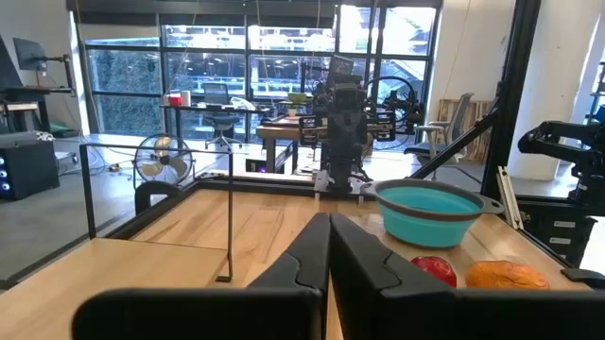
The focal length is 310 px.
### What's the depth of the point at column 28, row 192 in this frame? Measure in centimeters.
296cm.

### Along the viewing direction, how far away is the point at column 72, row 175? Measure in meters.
3.62m.

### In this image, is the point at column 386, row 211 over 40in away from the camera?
Nope.

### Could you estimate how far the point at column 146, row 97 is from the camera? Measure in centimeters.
436cm.

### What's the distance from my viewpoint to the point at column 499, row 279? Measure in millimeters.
383mm.

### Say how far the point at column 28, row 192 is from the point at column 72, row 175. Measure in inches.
27in.

